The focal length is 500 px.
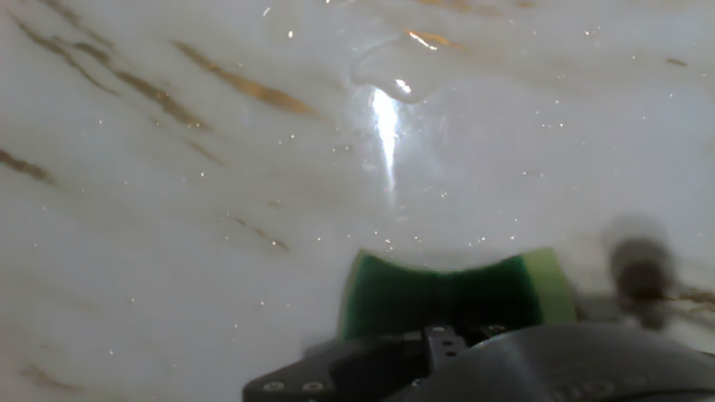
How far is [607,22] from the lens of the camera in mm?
222

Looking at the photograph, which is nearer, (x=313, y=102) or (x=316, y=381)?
(x=316, y=381)

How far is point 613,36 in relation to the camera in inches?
8.75

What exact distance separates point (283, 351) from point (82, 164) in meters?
0.127

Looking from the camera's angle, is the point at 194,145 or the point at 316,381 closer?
the point at 316,381

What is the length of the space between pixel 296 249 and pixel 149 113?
92 mm

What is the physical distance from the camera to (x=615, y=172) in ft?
0.730

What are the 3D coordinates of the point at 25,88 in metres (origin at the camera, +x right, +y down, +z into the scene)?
(-0.158, -0.053, 0.236)

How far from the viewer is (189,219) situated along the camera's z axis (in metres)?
0.232

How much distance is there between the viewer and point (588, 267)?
0.223 meters

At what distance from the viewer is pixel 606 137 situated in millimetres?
223

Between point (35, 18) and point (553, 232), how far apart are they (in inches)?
10.14

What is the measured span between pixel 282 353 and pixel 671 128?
19.9cm

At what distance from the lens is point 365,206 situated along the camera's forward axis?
22.8cm

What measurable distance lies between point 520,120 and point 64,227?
21.4 centimetres

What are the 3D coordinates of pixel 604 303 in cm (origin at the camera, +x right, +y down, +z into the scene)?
(10.5, 4.4, 22.2)

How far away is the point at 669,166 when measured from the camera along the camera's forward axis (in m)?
0.221

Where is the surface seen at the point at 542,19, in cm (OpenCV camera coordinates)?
(7.8, -8.1, 22.4)

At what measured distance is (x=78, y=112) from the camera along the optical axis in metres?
0.235

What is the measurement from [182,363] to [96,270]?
58 millimetres

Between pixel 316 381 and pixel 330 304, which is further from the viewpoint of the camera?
pixel 330 304
